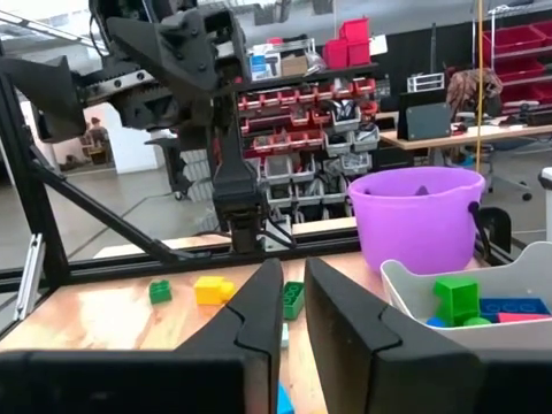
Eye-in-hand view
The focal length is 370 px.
Q: distance between point <434, 244> and point <48, 303>? (Unit: millimetres) Reply in plain English. Approximately 612 mm.
Checking: how far is point <434, 244> from my camera right now? (Unit: millimetres) Reply in plain English. 488 mm from the camera.
What's the range from the camera to point <314, 146>? (Unit: millimetres) Reply in plain English. I'd estimate 2187 mm.
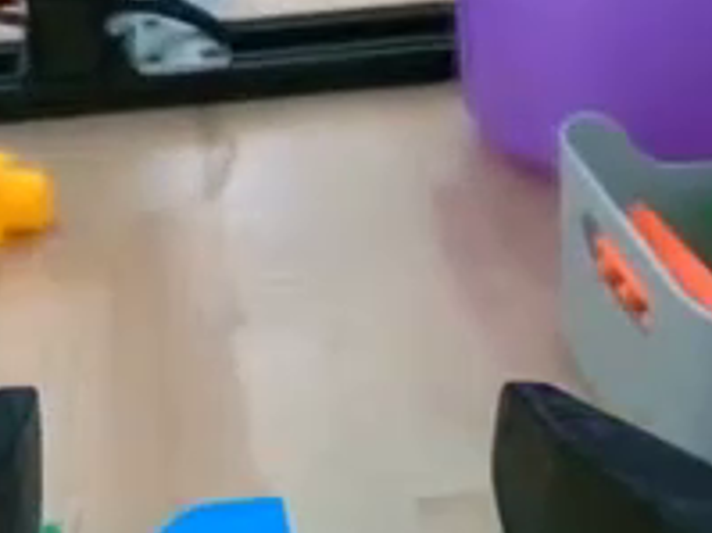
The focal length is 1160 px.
Q: distance between point <449, 98> and point <320, 137>? (Unit: millimetres) Reply in plain English. Approximately 78 mm.
Checking: how far is point <320, 137> from my camera right now? (Unit: millimetres) Reply in plain English. 587 mm from the camera.
What's the range from the camera to point <449, 98>? (Unit: millimetres) Reply in plain English. I'd estimate 622 mm.
